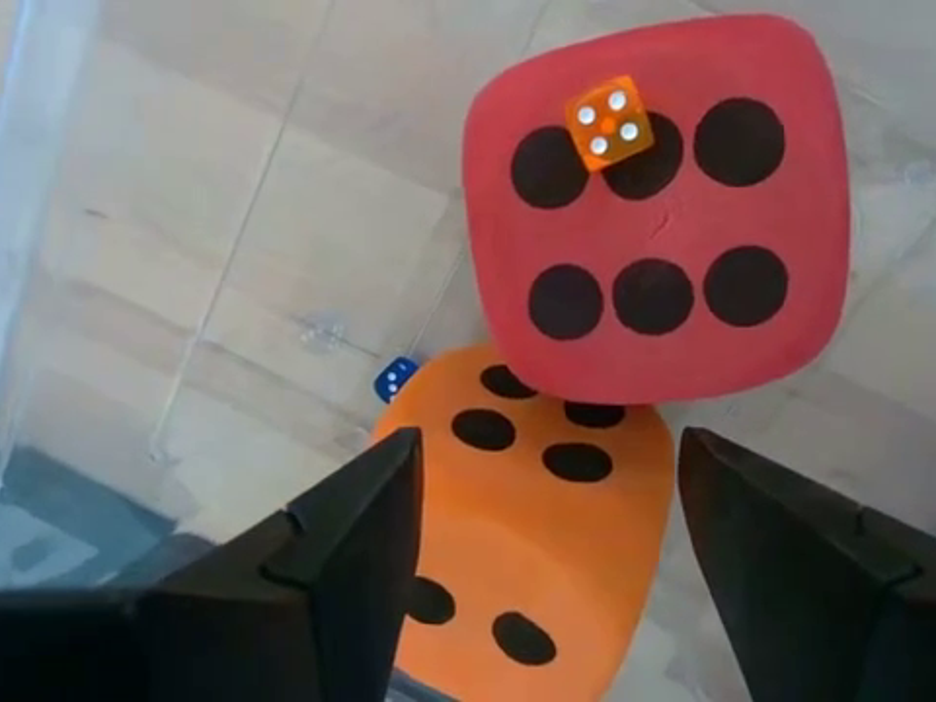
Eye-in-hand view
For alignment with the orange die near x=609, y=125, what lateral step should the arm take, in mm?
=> Approximately 10 mm to the right.
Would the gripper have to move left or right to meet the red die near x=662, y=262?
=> Right for the red die near x=662, y=262.
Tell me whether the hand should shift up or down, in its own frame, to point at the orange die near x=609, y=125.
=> Move up.
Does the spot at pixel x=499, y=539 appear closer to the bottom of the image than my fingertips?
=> Yes.
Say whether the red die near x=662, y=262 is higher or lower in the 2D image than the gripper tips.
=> The red die near x=662, y=262 is higher in the 2D image.
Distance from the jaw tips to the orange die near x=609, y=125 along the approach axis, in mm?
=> Around 34 mm forward.
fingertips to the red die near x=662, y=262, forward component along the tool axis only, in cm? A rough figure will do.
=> Roughly 4 cm ahead of the tips.
